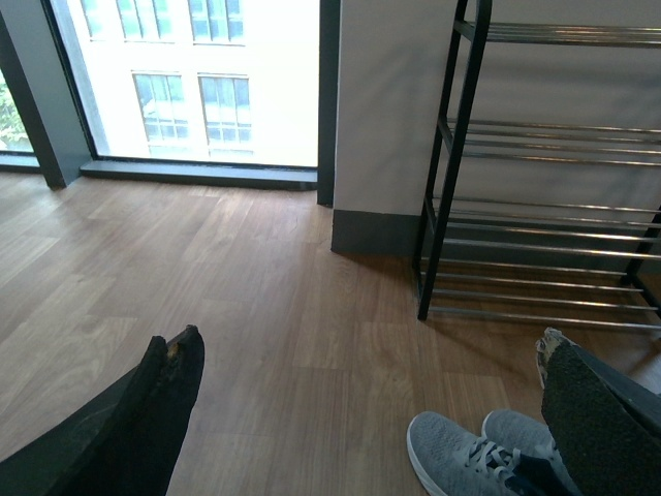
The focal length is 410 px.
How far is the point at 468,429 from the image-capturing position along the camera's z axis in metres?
0.62

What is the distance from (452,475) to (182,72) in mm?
1307

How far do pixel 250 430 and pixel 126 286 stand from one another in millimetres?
469

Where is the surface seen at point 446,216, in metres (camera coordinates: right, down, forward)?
(0.195, -0.063, 0.693)

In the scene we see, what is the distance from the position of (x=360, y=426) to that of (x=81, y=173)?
125.4 centimetres

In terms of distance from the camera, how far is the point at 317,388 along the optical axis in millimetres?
675

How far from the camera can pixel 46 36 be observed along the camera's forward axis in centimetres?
117.4

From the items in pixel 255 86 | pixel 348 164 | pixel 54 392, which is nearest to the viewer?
pixel 54 392

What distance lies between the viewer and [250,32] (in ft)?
3.97

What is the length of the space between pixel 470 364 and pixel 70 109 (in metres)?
1.36

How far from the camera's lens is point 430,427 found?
56.4 cm

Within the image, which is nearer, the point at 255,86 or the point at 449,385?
the point at 449,385

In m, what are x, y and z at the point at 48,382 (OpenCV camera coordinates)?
(-0.474, 0.216, 0.685)

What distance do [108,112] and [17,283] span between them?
716mm

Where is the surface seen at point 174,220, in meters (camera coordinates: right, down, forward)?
(-0.437, -0.093, 1.151)

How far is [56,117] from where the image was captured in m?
1.23

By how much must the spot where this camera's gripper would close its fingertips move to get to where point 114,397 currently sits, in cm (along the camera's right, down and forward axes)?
(-4.7, 0.4, -2.9)

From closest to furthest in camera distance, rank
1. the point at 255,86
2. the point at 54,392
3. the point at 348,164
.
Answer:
the point at 54,392, the point at 348,164, the point at 255,86

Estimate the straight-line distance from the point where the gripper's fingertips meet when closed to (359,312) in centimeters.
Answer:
73.1

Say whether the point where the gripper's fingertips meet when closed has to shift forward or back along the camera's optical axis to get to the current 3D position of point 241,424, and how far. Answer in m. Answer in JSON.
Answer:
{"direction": "forward", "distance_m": 0.520}

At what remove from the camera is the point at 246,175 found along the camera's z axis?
1.34 metres

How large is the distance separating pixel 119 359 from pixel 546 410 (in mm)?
776

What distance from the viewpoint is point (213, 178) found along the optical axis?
4.347 ft

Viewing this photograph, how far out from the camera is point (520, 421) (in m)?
0.56

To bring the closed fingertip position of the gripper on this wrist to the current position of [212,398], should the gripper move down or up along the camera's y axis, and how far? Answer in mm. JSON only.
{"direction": "down", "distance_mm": 210}

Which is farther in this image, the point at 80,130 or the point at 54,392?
the point at 80,130

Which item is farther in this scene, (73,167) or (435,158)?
(73,167)
